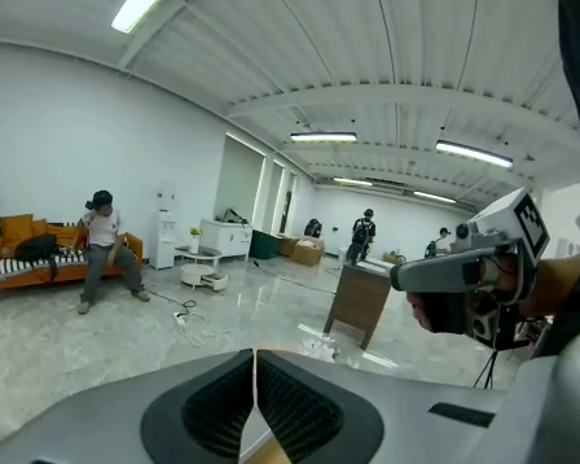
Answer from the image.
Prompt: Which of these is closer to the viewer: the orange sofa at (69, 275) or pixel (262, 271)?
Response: That would be the orange sofa at (69, 275).

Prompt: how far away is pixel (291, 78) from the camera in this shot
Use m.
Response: The camera is 2.39 meters from pixel (291, 78).

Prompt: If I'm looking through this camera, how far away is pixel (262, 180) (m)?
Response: Roughly 5.00 meters.

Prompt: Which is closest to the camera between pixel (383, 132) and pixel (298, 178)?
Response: Pixel (383, 132) is nearer.

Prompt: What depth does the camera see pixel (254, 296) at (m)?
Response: About 2.49 meters.

